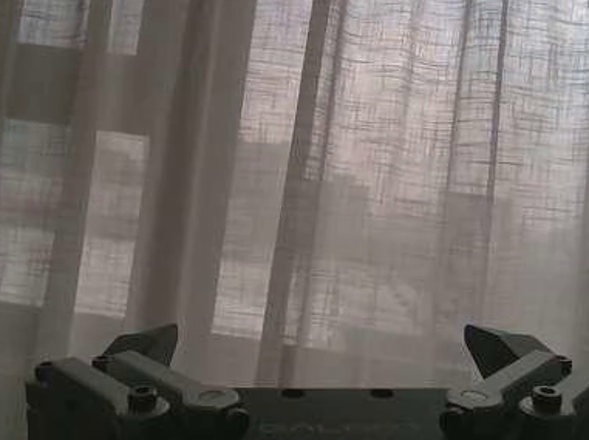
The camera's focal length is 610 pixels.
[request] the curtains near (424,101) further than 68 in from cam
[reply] nope
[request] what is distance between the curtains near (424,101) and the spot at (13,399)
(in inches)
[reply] I get 27.2 in.
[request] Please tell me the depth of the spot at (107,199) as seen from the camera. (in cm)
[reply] Roughly 82.0 cm from the viewpoint.
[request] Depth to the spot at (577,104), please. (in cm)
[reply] The depth is 82.0 cm.
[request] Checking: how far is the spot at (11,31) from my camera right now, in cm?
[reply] Around 82.3 cm.
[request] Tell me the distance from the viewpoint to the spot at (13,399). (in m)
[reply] About 0.820 m from the camera.
